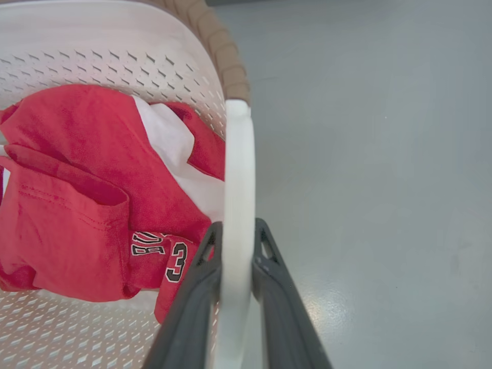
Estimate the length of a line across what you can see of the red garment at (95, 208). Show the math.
Real size ≈ 15.7 cm
Edge pixels: (77, 297), (119, 92)
Apparent size = √((119 − 77)² + (297 − 92)²) = 209 px
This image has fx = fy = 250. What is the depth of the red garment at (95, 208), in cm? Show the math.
Distance = focal length × real size ÷ apparent size = 250 × 15.7 ÷ 209 = 18.8 cm
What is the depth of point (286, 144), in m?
0.231
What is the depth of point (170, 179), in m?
0.185
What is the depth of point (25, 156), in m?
0.183
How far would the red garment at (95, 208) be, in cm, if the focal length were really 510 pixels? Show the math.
Distance = focal length × real size ÷ apparent size = 510 × 15.7 ÷ 209 = 38.3 cm
